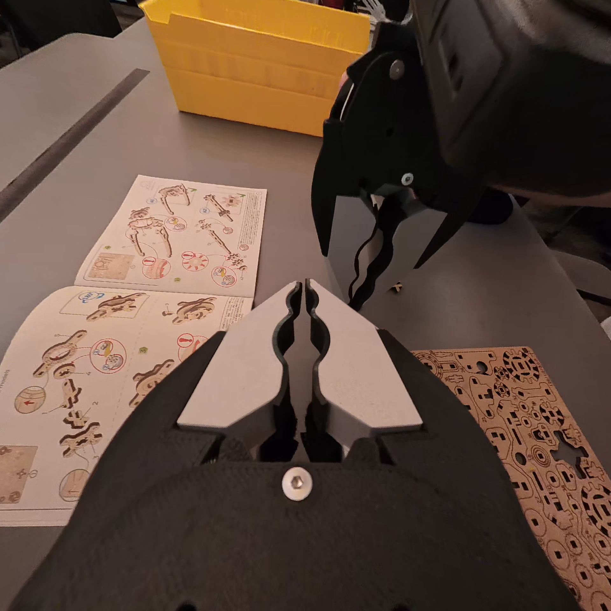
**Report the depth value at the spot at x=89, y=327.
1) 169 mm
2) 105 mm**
1

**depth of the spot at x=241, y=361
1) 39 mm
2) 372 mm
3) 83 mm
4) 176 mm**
3

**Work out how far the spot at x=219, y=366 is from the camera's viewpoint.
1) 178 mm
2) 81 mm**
2

